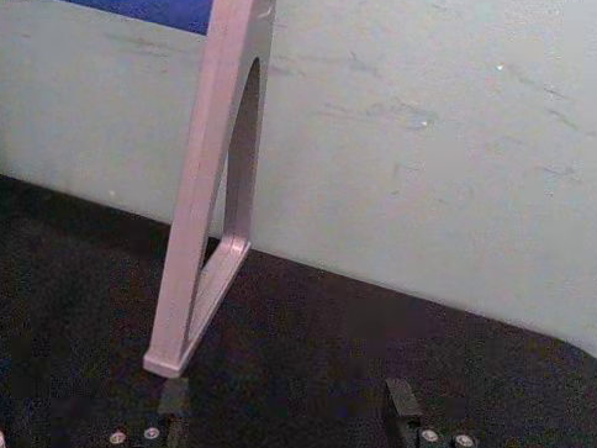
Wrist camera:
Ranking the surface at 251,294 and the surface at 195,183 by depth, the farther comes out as the surface at 251,294.
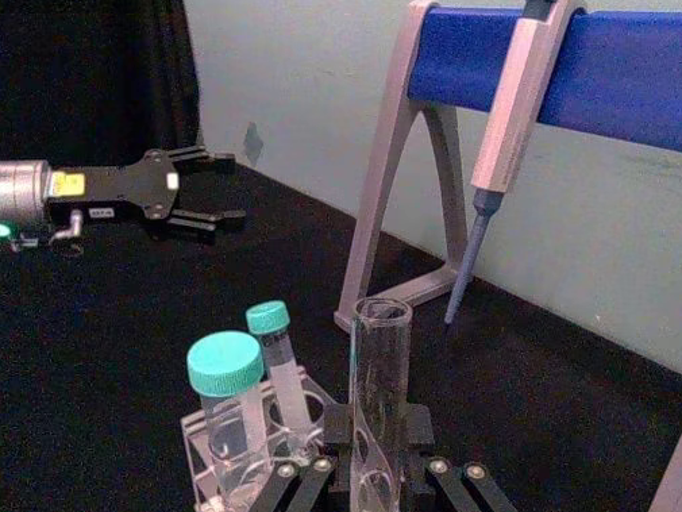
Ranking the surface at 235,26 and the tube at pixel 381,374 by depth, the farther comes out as the surface at 235,26.
